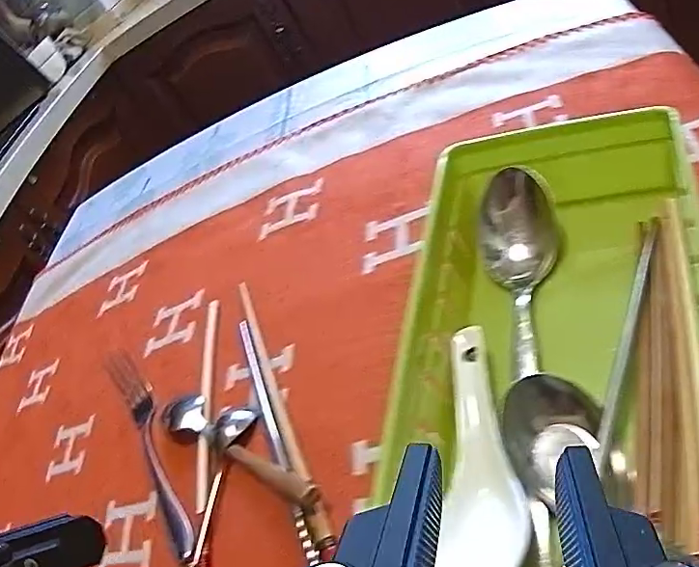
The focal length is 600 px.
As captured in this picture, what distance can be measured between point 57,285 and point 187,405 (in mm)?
331

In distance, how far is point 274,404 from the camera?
11.71 inches

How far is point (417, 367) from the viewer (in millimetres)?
223

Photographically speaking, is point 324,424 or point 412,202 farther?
point 412,202

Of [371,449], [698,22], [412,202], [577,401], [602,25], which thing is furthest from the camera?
[698,22]

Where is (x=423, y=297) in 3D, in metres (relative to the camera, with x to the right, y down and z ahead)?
(0.030, 0.006, 0.239)

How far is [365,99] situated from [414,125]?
3.53 inches

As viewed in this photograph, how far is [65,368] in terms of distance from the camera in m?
0.451

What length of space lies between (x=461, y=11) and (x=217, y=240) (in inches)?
28.91

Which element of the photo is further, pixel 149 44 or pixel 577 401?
pixel 149 44

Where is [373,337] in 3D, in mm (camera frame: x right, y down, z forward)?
(12, 27, 299)

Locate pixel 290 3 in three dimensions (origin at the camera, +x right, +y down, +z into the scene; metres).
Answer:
(-0.126, -0.488, 0.960)

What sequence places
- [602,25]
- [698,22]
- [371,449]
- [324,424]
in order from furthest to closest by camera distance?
[698,22] > [602,25] > [324,424] > [371,449]

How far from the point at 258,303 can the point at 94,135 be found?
75.9 cm

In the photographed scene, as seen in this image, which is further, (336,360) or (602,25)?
(602,25)

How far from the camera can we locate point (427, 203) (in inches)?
13.75

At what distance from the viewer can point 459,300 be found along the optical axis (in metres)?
0.265

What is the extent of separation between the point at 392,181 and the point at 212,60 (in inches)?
31.26

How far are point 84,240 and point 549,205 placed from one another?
1.728ft

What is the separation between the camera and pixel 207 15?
38.33 inches

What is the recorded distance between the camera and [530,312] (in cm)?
25.3

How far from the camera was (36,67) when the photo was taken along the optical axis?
3.096 feet

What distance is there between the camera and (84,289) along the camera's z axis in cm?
52.5
